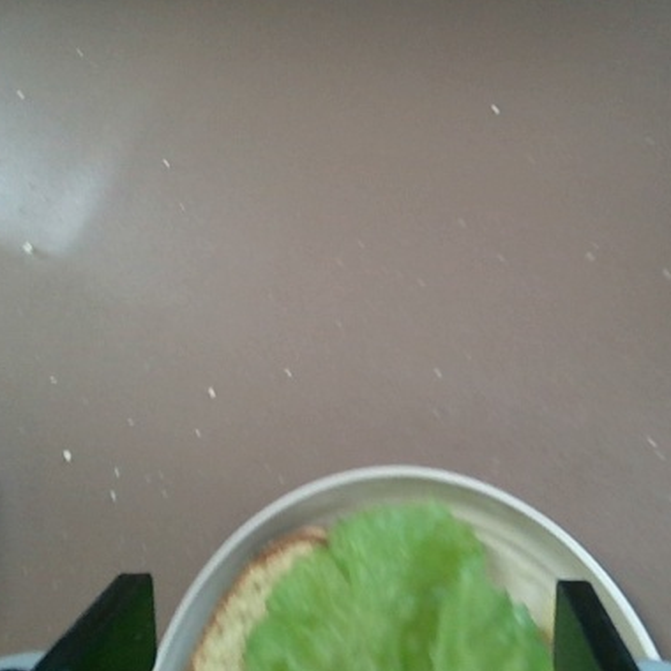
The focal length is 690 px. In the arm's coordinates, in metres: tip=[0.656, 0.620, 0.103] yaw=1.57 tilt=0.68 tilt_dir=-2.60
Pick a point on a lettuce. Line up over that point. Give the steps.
Lettuce: pixel (391, 659)
Where the gripper would land: (461, 616)
Offset right in the picture ~ -0.026 m
Offset up in the picture ~ -0.013 m
Picture right, in the arm's axes = (cos(yaw), sin(yaw)) = (cos(1.57), sin(1.57)) = (0.001, 1.000)
Picture up, in the arm's axes = (-sin(yaw), cos(yaw)) = (-1.000, 0.001)
Move = offset right * picture right + offset up * picture up = -0.026 * (0.001, 1.000) + (-0.013) * (-1.000, 0.001) = (0.013, -0.026) m
Goal = tip + move = (0.656, 0.620) + (0.013, -0.026) = (0.669, 0.594) m
Length of the move = sqrt(0.013**2 + (-0.026)**2) = 0.029 m
Lined up already (within 0.02 m)? 0.029 >= 0.02, so no
